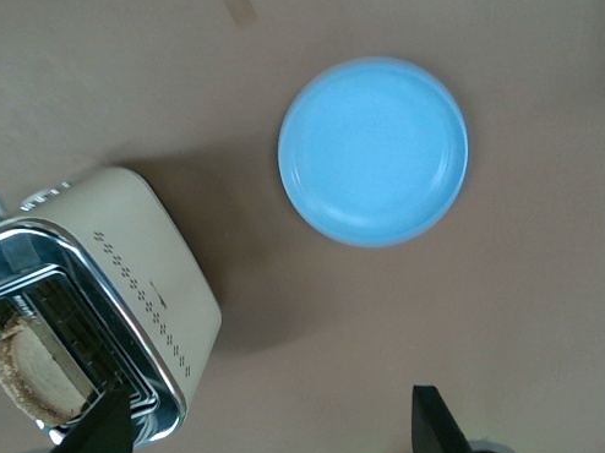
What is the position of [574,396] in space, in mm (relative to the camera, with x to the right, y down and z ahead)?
(368, 229, 638)

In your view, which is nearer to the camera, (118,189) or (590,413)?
(118,189)

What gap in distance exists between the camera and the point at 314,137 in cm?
51.2

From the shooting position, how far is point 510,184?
0.529 meters

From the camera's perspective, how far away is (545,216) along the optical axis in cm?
54.1

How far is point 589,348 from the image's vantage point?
0.607m

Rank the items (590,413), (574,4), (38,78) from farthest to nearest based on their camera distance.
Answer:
(590,413), (38,78), (574,4)

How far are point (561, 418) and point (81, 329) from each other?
62.6 cm

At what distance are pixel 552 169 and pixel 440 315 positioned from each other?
8.61 inches

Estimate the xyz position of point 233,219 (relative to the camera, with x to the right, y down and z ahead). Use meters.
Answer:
(-0.082, -0.008, 0.566)

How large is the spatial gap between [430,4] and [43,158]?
459 mm

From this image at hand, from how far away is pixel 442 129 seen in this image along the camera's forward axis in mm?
498

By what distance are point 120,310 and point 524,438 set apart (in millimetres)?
588

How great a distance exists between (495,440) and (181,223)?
533 millimetres

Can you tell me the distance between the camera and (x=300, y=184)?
0.528 metres

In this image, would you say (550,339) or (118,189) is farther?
(550,339)

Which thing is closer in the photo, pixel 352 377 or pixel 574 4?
pixel 574 4

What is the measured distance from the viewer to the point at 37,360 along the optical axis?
1.346 ft

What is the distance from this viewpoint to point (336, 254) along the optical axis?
0.575 meters

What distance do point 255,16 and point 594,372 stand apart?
2.002ft

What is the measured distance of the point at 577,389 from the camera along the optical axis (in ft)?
2.077

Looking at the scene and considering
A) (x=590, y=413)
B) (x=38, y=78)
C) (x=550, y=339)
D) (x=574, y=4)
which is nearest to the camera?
(x=574, y=4)

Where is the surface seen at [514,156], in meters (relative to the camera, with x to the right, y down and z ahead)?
(0.233, -0.077, 0.516)
